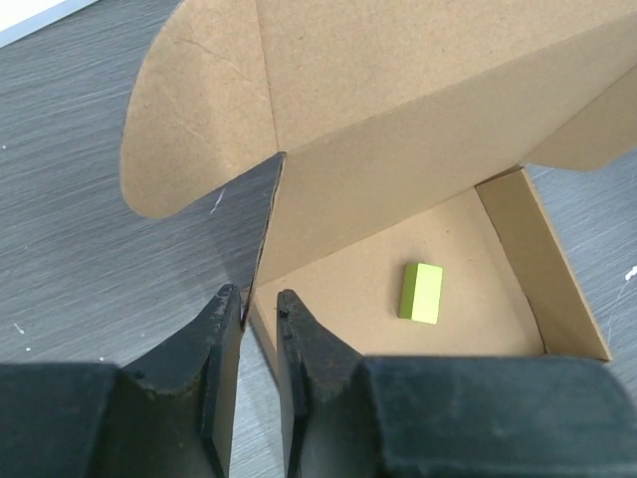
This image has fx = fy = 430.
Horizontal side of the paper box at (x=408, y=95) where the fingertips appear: left
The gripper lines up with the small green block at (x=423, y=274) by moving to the right.
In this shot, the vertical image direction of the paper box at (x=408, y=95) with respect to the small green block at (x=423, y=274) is up.
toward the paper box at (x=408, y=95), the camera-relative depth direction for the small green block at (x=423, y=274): closer
